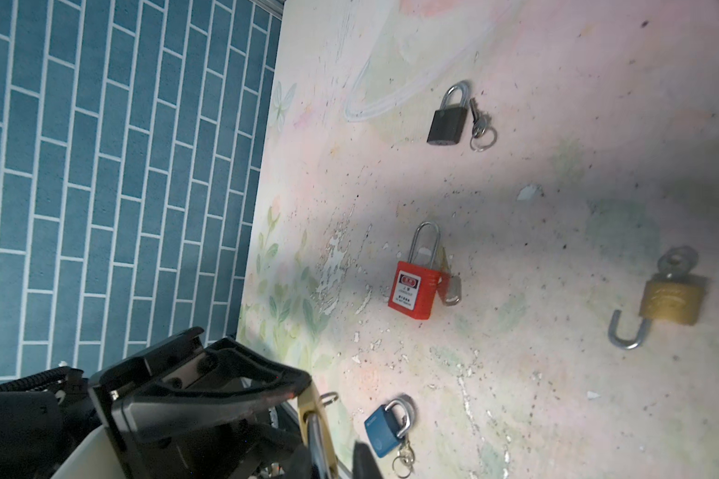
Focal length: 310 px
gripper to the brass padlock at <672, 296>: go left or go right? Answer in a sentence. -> To line up with the brass padlock at <672, 296>, the gripper must shift right.
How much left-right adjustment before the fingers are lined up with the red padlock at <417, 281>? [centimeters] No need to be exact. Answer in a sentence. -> The side offset from the fingertips to the red padlock at <417, 281> works out to 9 cm to the right.
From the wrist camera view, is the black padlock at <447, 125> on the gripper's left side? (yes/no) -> No.
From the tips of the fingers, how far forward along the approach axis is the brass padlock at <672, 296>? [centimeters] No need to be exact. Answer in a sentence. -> Counting only the direction the gripper points, the brass padlock at <672, 296> is ahead of the jaw tips by 8 cm.
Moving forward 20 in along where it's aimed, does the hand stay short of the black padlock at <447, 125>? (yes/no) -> No.
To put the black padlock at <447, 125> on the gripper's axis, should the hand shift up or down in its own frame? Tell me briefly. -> Shift up.
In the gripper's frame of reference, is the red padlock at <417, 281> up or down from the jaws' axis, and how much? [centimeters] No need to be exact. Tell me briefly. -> The gripper should go 4 cm down.
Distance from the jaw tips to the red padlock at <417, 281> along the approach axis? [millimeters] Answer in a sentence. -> For the fingertips to be even with the red padlock at <417, 281>, the arm must advance 197 mm.
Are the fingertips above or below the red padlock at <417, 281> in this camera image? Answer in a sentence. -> In the camera image, the fingertips are below the red padlock at <417, 281>.
